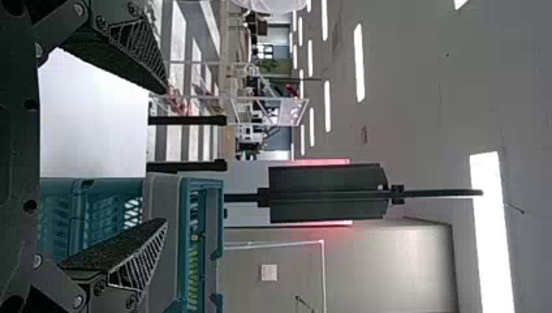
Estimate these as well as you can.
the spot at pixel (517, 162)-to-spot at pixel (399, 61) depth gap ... 1.58 m
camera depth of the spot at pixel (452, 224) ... 2.36 m
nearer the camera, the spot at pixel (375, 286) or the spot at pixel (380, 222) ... The spot at pixel (375, 286)
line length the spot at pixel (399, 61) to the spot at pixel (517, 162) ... 1.96 m
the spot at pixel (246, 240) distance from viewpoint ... 2.29 m
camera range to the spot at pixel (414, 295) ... 2.26 m
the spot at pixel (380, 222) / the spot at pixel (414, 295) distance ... 0.64 m
